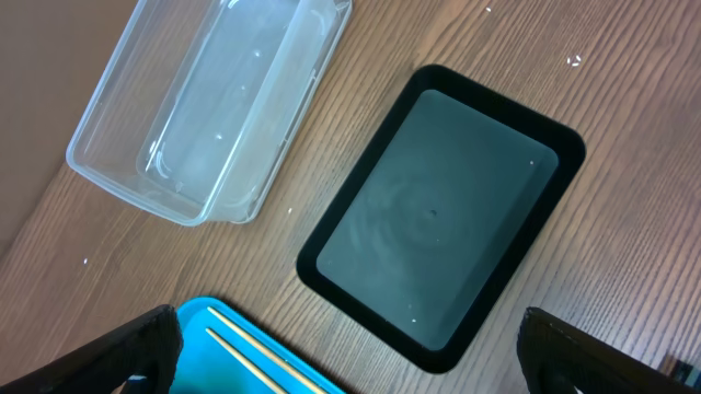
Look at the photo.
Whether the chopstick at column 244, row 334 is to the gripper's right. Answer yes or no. No.
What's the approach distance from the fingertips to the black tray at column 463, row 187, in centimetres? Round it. 28cm.
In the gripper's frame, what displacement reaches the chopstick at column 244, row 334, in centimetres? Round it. 12cm to the left, 24cm down, 23cm forward.
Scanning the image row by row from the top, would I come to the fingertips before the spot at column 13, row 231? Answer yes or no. No.
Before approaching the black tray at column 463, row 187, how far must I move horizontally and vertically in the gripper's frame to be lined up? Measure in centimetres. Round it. 12cm to the right, 8cm down.
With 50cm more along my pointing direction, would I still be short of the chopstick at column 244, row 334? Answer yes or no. No.
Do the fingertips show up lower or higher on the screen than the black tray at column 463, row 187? Lower.
